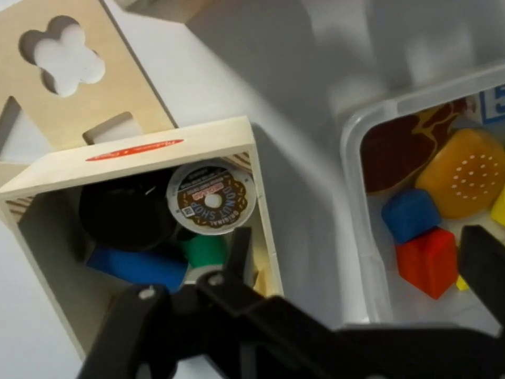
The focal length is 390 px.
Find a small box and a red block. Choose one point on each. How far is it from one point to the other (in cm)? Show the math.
Small box: at (81, 290), depth ≈ 25.0 cm
Red block: at (427, 254), depth ≈ 27.6 cm
Gap in the image plane ≈ 23.4 cm
Depth gap = 27.6 - 25.0 = 2.6 cm
Straight-line distance = sqrt(gap in the image plane^2 + depth gap^2) = sqrt(23.4^2 + 2.6^2) = 23.5 cm
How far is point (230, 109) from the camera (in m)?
0.255
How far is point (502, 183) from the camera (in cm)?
28.8
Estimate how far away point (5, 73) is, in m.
0.227
